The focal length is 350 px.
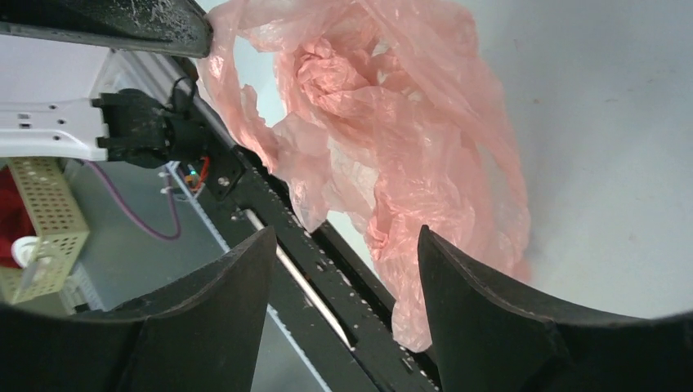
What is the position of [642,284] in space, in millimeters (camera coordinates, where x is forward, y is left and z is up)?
(296, -249, -75)

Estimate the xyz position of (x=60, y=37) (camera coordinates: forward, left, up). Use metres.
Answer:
(0.121, 0.101, 0.055)

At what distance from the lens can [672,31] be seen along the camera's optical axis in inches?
11.20

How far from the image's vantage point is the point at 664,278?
0.949 feet

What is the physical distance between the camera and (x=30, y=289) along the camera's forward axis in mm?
689

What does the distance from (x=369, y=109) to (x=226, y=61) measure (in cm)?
9.5

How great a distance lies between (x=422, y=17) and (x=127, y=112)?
1.272 ft

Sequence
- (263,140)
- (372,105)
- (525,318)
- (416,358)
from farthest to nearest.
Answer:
(416,358), (372,105), (263,140), (525,318)

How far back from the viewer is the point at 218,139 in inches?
20.53

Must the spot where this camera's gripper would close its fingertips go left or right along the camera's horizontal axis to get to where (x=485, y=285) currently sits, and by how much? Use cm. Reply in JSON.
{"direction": "right", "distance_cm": 3.5}

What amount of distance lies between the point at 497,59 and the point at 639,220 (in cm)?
19.2

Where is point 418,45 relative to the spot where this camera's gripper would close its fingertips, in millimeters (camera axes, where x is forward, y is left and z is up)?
(29, -36, 94)

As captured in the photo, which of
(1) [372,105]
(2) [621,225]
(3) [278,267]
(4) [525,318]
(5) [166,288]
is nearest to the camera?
(4) [525,318]

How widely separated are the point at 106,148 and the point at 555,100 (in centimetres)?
47.7

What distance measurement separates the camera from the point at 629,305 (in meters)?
0.300

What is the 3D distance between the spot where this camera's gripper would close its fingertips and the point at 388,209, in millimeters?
70

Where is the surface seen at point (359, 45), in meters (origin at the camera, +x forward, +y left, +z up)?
(0.205, -0.006, 0.088)

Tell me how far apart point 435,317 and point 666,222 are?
288mm

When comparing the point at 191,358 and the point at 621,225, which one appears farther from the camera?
the point at 621,225

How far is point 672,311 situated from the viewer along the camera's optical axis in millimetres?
287

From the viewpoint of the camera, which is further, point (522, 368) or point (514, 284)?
point (514, 284)

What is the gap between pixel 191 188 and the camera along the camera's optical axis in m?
0.555

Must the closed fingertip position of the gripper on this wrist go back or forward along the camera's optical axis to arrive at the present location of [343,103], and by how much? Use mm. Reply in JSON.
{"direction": "forward", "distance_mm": 61}

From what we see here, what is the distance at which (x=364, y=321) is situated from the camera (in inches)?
16.50

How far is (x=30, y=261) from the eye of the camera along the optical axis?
2.106 feet

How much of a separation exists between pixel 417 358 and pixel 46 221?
0.696 meters

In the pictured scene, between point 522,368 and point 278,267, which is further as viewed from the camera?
point 278,267
